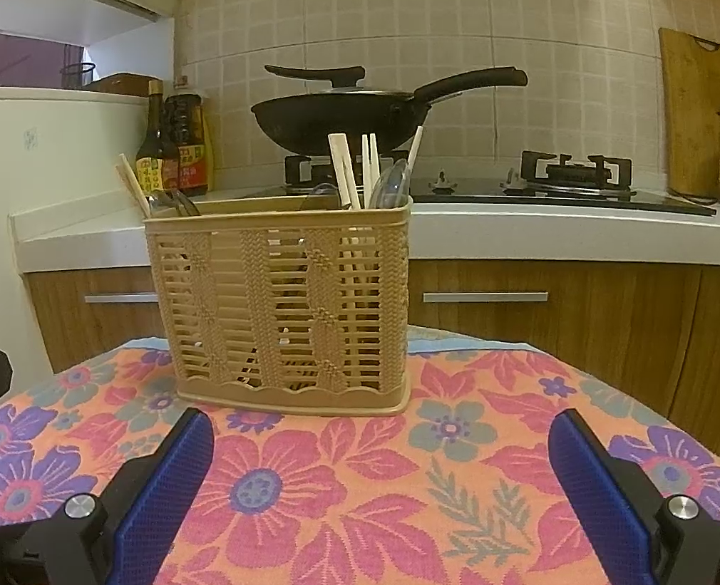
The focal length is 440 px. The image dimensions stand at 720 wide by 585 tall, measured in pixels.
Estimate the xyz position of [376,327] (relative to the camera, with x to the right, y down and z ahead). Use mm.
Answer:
(10, 23, 287)

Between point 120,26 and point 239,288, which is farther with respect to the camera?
point 120,26

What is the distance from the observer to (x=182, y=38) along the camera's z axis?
97.3 centimetres

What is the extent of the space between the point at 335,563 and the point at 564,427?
0.482ft

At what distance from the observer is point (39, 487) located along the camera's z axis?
8.47 inches

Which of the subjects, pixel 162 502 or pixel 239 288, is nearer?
pixel 162 502

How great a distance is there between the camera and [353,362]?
0.967 feet

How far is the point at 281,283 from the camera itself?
27.9 cm

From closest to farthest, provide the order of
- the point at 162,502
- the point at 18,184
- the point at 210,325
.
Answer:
1. the point at 162,502
2. the point at 210,325
3. the point at 18,184

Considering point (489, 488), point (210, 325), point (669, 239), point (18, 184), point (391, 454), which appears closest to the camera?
point (489, 488)

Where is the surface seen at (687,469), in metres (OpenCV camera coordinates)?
(0.208, 0.113, 0.205)

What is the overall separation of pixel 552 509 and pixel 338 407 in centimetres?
16.3

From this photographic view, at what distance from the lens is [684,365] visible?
483 mm

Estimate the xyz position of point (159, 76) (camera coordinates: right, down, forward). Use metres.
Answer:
(-0.543, -0.576, 0.982)

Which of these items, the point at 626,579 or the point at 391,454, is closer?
the point at 626,579

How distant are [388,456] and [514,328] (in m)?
0.291

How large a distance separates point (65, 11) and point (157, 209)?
89.7 cm

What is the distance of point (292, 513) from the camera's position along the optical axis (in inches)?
8.55

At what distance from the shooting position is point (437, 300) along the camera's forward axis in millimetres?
487

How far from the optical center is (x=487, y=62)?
35.81 inches

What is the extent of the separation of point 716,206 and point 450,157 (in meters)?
0.620

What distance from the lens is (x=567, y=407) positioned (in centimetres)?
29.3

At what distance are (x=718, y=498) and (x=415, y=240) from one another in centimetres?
37.4
